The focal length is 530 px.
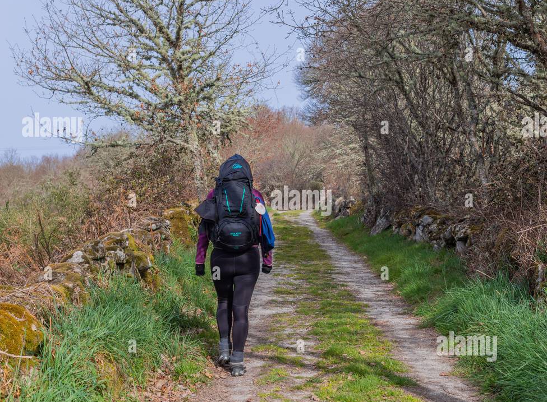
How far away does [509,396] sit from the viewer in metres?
4.68

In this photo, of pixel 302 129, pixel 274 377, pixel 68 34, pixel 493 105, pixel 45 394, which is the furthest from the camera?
pixel 302 129

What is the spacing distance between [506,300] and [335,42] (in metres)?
8.08

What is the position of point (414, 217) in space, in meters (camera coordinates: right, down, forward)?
(3.73, 0.43, 13.82)

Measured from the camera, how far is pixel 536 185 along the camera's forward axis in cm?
784

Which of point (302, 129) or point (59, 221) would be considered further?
point (302, 129)

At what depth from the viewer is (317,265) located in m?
13.4

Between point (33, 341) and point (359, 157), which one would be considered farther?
point (359, 157)

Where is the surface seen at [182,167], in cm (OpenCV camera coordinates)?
(-288, -106, 1708)

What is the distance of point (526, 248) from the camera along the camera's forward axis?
22.6ft

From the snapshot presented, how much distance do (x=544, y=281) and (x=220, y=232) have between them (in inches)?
156

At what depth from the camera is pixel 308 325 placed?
773cm

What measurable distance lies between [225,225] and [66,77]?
1318 centimetres

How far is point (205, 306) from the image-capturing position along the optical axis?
765 cm

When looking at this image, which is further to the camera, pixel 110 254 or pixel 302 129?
pixel 302 129

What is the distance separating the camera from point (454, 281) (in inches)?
343

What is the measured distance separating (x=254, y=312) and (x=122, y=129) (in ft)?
41.1

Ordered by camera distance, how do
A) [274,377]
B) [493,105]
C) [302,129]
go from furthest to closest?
1. [302,129]
2. [493,105]
3. [274,377]

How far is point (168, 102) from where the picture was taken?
17380 millimetres

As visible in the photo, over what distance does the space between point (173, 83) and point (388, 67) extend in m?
7.16

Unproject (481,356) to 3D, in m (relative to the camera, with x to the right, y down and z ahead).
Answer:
(2.31, 1.73, 5.69)

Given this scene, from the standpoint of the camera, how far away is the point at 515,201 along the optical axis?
8278mm

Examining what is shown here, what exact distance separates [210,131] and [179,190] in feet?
11.6
